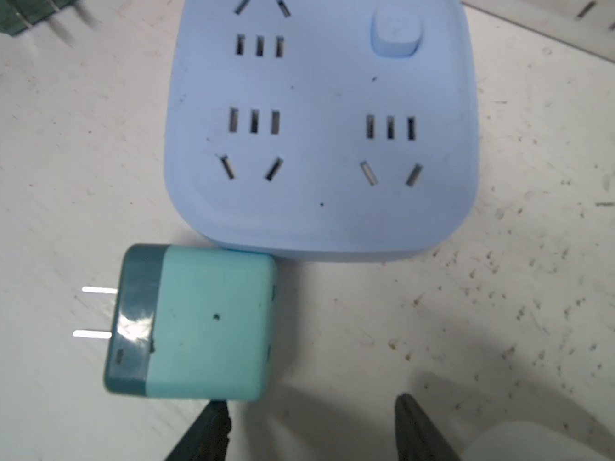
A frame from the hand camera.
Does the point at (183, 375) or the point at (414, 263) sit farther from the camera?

the point at (414, 263)

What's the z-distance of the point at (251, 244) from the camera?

roughly 9.0 centimeters

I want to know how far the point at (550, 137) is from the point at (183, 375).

roughly 16.0 centimeters

